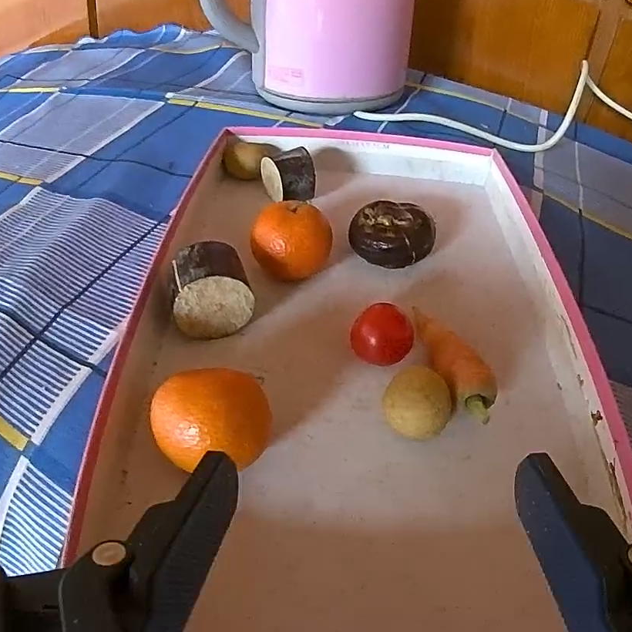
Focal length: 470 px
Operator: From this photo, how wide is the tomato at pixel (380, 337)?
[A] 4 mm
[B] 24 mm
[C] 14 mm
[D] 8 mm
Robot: B
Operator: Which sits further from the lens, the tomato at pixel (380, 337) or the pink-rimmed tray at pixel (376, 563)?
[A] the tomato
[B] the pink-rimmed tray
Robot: A
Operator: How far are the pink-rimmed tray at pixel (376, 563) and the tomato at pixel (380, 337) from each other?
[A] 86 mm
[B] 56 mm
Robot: A
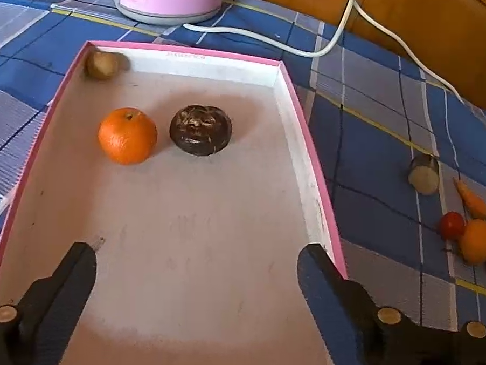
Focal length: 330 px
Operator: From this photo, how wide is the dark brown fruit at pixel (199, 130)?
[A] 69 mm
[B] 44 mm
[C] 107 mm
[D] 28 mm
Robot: B
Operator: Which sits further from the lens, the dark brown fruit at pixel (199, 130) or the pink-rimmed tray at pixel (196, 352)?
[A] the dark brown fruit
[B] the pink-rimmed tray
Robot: A
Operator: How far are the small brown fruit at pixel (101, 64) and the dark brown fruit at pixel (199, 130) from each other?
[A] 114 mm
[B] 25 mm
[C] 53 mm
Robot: A
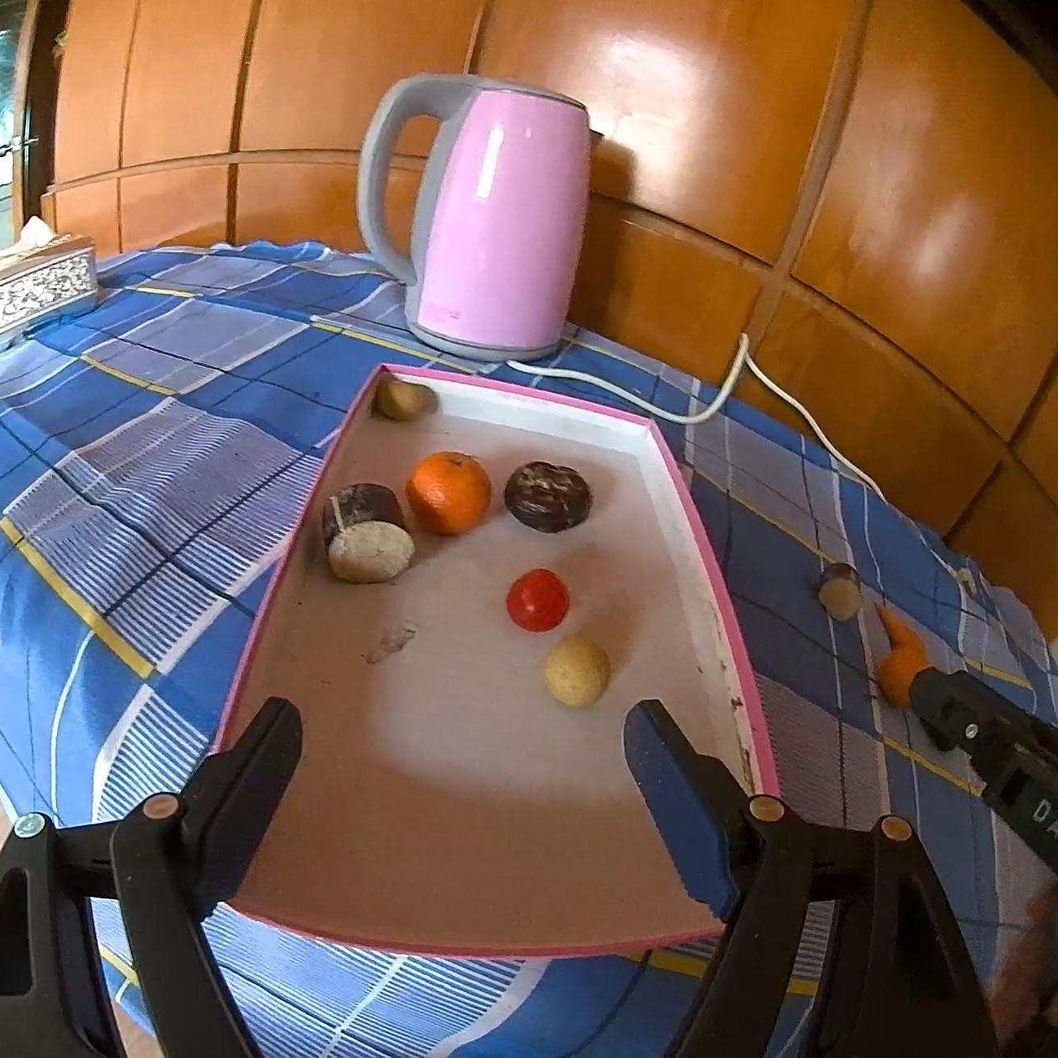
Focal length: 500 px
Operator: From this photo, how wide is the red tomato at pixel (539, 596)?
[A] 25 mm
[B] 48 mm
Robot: A
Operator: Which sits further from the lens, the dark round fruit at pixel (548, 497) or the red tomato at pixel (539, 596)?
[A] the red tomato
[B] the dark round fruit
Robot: B
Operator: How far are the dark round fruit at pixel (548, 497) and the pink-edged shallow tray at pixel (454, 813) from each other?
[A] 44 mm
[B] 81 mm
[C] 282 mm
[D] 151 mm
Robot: D
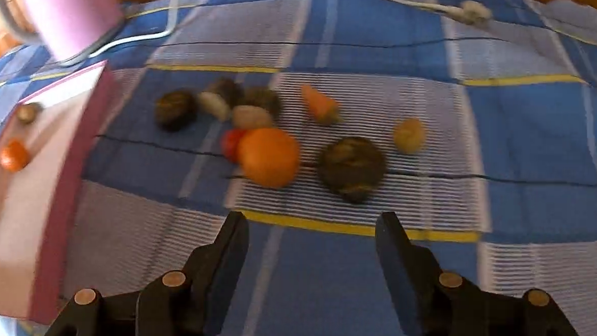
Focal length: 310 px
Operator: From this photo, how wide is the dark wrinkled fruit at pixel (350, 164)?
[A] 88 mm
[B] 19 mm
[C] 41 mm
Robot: C
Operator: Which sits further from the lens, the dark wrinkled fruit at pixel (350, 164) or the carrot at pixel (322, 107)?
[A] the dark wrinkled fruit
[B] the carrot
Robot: B
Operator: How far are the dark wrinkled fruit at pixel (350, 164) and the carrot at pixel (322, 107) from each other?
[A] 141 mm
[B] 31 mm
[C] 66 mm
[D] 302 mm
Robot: C
